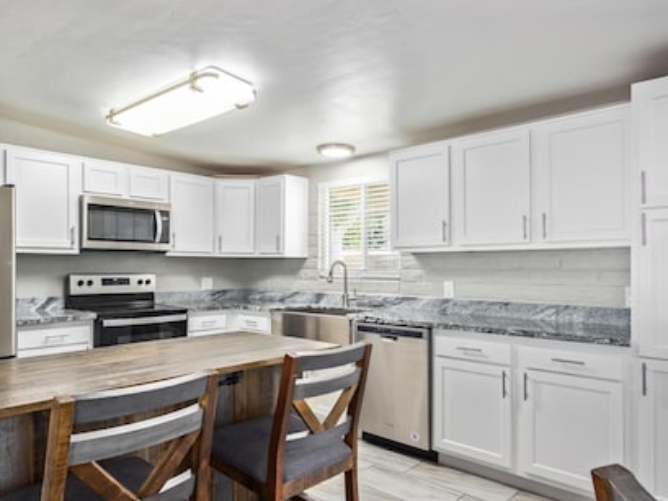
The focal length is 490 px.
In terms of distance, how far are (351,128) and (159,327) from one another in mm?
2220

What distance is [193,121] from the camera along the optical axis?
3298 millimetres

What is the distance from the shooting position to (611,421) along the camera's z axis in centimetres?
266

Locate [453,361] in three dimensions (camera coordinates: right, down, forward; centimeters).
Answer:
(75, 71, 320)

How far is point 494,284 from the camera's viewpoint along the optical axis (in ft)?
12.1

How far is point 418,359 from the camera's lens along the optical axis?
3.31 meters

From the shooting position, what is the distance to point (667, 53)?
2622 mm

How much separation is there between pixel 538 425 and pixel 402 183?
1.92 metres

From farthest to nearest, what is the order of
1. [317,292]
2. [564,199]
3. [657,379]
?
[317,292]
[564,199]
[657,379]

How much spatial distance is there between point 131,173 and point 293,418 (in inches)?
116

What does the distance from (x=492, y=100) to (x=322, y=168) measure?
2059mm

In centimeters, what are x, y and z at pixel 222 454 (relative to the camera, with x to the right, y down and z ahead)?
(-43, 77, 183)

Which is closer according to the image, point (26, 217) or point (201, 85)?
point (201, 85)

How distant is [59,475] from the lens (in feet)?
3.62

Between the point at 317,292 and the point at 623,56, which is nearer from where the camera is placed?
the point at 623,56

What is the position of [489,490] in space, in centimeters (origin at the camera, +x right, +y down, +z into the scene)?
(90, 141, 292)

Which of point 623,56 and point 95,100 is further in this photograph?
point 95,100

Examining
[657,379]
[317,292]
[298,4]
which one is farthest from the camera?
[317,292]

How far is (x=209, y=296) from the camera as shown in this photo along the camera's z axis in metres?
5.19

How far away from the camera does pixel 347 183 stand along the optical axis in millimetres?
4783

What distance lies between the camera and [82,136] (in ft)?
13.3

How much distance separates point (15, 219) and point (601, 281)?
3.80 metres

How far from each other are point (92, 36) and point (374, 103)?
5.73 ft
